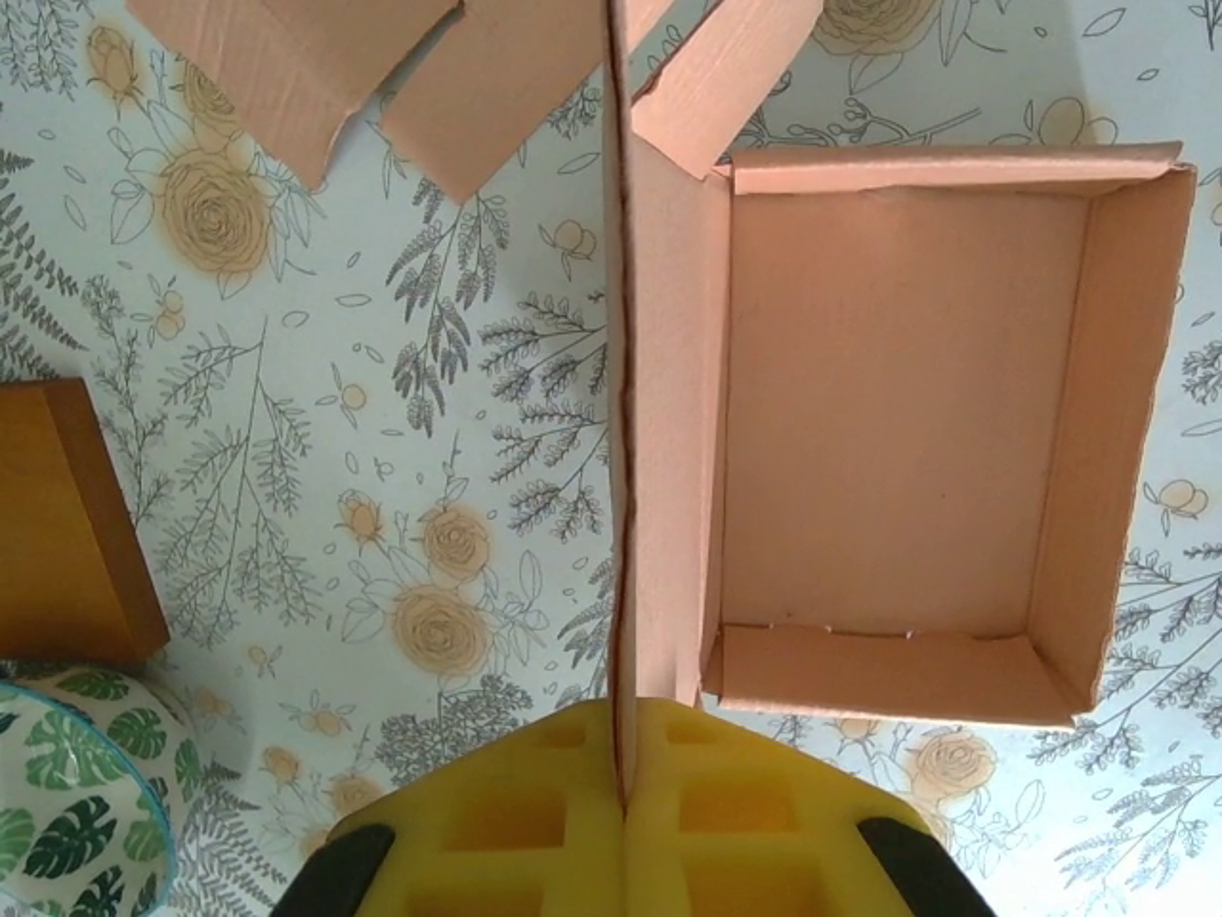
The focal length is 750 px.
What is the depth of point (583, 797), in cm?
6.9
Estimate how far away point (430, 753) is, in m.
0.318
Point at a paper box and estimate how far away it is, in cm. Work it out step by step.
Position in the image: (898, 348)
Opposite edges: (825, 711), (912, 148)
Span in pixels = √((912 - 825)² + (711 - 148)²) = 570 px
Physical span ≈ 15.3 cm
Depth = focal length × physical span / span in pixels = 750 × 15.3 / 570 = 20.1 cm
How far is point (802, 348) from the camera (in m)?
0.225
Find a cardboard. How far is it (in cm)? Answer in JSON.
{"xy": [294, 65], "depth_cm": 21.5}
